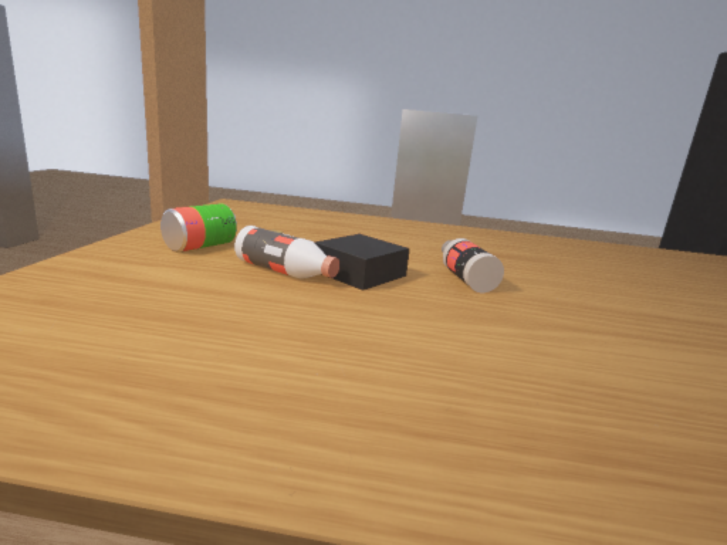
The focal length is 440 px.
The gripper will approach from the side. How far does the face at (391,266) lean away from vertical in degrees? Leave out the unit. 0
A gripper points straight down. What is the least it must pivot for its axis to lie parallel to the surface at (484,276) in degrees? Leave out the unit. 0
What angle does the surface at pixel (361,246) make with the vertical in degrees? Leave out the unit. 90
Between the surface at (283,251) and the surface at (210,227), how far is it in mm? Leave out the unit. 178
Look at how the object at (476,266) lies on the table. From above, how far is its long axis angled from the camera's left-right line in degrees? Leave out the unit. 78
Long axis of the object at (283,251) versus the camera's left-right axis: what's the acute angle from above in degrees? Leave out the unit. 31
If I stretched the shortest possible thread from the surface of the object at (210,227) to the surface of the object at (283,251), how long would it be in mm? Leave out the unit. 75
